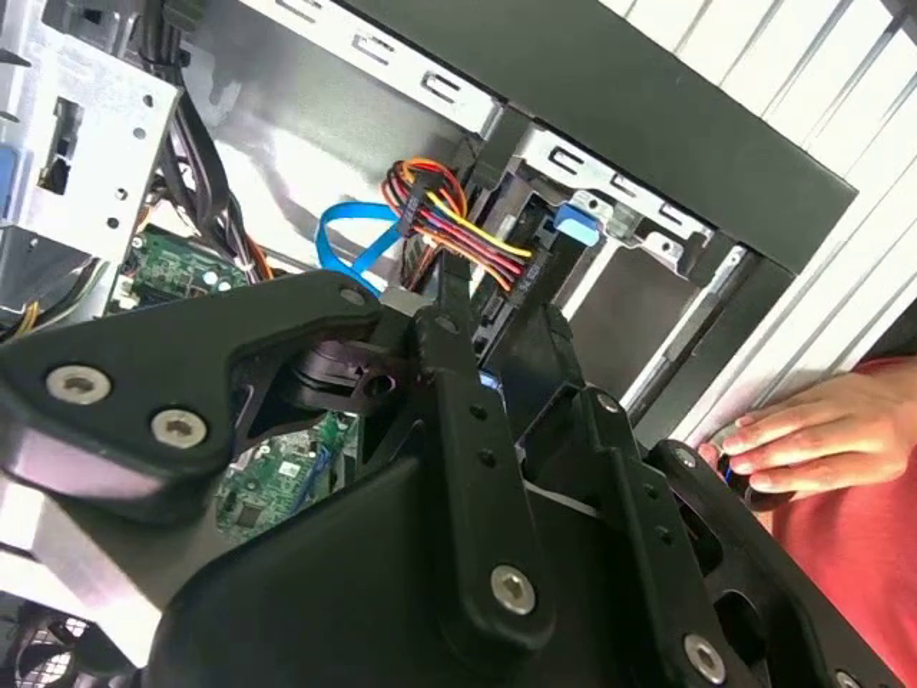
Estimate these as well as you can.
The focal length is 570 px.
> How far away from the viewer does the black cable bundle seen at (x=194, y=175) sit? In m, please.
0.22
